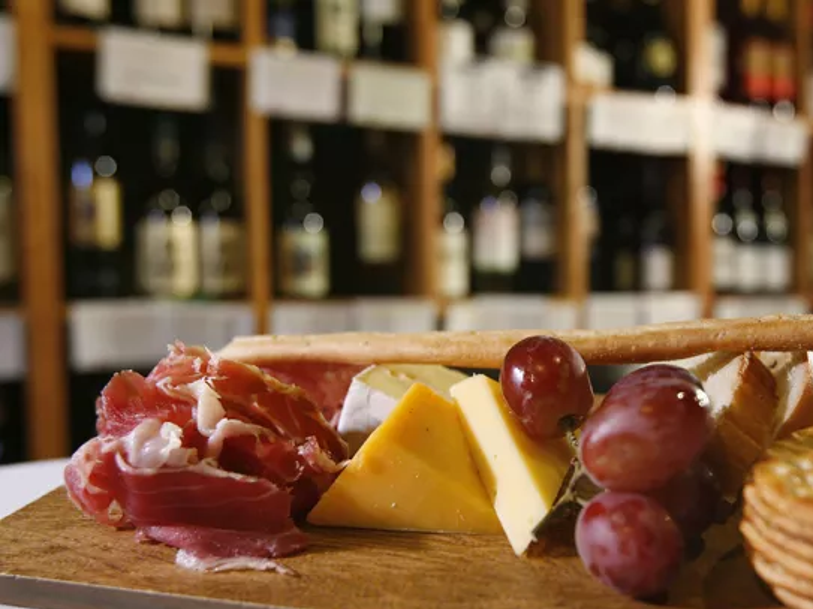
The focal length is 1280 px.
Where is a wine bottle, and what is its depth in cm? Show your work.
Position in the image: (95, 214)
Opposite edges: (93, 108), (96, 297)
Span in the image = sqrt((96 - 93)^2 + (297 - 108)^2) = 189 px
Real span ≈ 29.0 cm
Distance from the camera = focal length * real span / span in the image = 1280 * 29.0 / 189 = 196.4 cm
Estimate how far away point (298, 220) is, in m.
2.26
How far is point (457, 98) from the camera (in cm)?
221.2
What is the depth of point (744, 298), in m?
2.71
